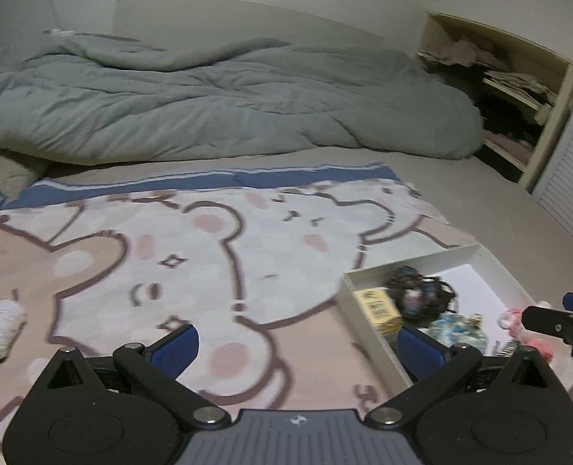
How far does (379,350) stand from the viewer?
29.2 cm

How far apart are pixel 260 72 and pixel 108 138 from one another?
524 millimetres

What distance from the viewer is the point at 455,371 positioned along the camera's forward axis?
0.232 feet

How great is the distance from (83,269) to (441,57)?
156.5 cm

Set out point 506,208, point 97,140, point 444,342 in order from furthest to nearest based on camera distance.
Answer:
point 506,208 → point 97,140 → point 444,342

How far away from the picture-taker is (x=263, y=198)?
529mm

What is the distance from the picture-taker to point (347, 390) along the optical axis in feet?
0.924

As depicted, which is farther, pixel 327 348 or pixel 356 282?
pixel 356 282

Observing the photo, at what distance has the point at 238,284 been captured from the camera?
1.231ft

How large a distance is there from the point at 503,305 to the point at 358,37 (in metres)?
1.239

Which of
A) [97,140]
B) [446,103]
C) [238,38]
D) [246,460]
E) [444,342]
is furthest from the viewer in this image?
[446,103]

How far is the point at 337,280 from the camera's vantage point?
0.416 metres

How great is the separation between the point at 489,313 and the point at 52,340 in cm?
62.4

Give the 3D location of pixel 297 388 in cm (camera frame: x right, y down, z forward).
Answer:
(1.1, 15.9, 27.7)

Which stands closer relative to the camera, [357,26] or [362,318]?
[362,318]

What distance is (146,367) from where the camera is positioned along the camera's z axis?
0.077m

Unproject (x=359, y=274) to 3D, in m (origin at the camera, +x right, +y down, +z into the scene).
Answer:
(0.092, 0.053, 0.372)

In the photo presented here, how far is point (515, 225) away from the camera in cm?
70.4

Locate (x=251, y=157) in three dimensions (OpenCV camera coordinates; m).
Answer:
(-0.084, -0.179, 0.696)

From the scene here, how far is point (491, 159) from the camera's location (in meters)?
1.049

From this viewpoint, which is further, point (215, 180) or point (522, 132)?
point (522, 132)

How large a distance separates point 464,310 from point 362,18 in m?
1.294

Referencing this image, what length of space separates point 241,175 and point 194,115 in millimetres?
199
